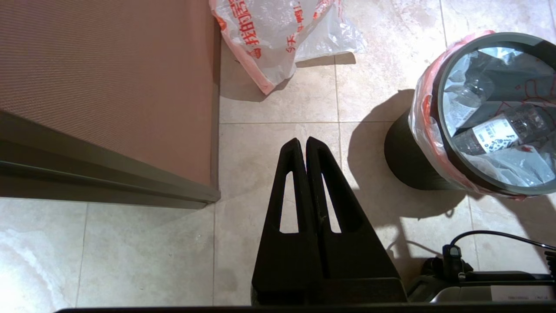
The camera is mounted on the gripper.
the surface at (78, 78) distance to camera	7.5 inches
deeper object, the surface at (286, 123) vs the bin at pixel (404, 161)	The surface at (286, 123)
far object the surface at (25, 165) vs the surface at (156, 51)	The surface at (156, 51)
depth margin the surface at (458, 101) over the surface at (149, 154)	7.9 inches
